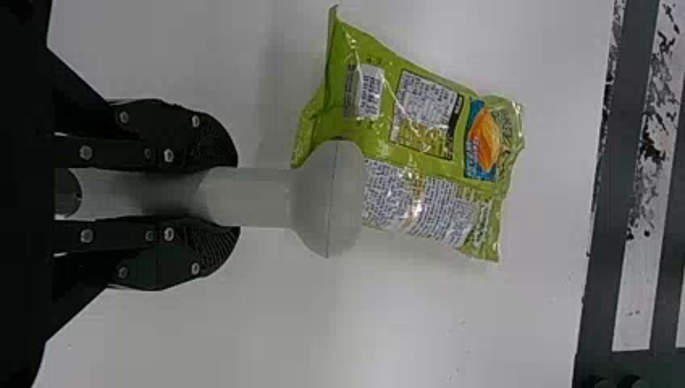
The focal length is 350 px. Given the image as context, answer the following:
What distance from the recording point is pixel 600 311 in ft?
6.057

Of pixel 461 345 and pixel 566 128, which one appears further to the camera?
pixel 566 128

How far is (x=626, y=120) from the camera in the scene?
1.886m

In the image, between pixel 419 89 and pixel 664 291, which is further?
pixel 664 291

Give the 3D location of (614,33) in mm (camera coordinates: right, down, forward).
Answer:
(1388, -831, 1811)

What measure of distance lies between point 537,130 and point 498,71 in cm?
9.2

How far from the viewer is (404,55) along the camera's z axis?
1.112 feet

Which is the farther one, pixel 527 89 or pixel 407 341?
pixel 527 89

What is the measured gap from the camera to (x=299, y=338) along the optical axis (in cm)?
29.8

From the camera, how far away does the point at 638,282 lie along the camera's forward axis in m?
2.010

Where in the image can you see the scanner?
(327, 198)

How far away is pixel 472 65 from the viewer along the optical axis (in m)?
0.377

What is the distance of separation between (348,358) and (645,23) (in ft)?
8.371

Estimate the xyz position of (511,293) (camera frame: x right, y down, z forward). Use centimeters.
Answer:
(19.3, 11.9, 41.3)

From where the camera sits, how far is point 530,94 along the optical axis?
419mm

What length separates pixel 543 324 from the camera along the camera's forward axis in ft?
1.449

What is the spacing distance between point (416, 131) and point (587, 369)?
2165mm

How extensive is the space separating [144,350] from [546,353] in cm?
45.5
